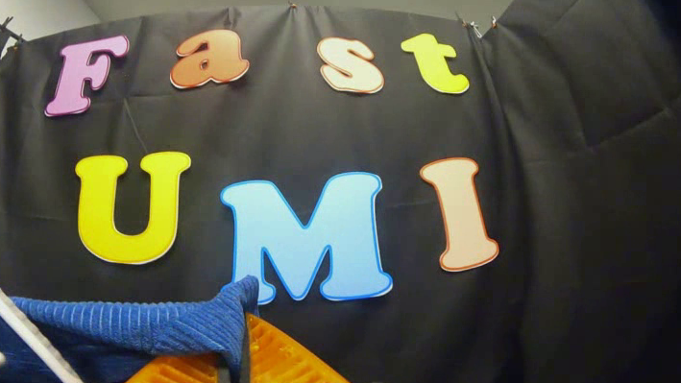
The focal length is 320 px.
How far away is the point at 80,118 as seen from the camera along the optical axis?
609mm

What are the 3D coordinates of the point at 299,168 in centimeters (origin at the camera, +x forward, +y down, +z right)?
(70.1, -6.0, -9.4)

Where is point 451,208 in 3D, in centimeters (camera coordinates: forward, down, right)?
(72.0, 4.9, 27.6)

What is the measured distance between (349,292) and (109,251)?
21.89 inches

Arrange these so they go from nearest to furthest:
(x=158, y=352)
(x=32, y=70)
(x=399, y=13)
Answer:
(x=158, y=352) < (x=32, y=70) < (x=399, y=13)

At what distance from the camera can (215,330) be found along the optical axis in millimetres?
103

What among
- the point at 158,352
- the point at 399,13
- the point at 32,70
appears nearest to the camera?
the point at 158,352

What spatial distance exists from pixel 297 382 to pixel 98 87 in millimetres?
962

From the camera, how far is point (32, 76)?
546mm

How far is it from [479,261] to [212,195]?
0.670 meters

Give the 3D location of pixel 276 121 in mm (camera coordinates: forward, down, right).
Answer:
(729, -195, -153)

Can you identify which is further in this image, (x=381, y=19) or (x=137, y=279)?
(x=381, y=19)

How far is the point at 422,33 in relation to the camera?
93.3cm

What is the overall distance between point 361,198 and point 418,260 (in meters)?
0.208

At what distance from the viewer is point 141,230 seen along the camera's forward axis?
1.932 feet

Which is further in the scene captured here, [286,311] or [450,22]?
[450,22]

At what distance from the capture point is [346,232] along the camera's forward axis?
26.22 inches

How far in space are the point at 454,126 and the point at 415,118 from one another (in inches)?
4.87

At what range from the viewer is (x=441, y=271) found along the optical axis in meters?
0.676

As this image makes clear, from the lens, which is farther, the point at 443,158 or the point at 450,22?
the point at 450,22

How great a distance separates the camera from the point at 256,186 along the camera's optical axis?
66.9 centimetres

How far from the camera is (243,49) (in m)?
0.778

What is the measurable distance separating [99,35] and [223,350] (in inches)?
44.47
